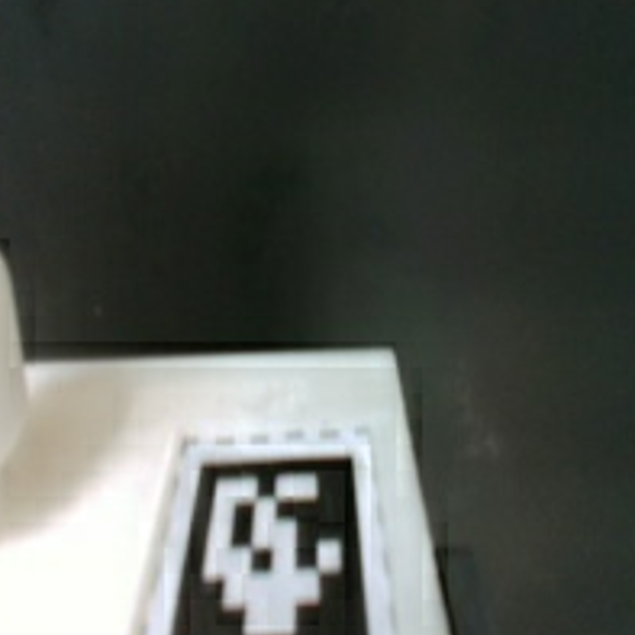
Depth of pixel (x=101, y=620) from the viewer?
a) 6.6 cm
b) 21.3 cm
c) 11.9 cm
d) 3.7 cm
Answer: a
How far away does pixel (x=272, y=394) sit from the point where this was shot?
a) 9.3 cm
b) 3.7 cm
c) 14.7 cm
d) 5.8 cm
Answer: a
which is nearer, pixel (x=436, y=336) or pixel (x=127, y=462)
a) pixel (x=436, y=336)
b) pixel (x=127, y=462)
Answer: b
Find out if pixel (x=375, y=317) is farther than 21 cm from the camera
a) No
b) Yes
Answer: a
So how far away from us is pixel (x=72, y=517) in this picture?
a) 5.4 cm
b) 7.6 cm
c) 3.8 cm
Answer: b
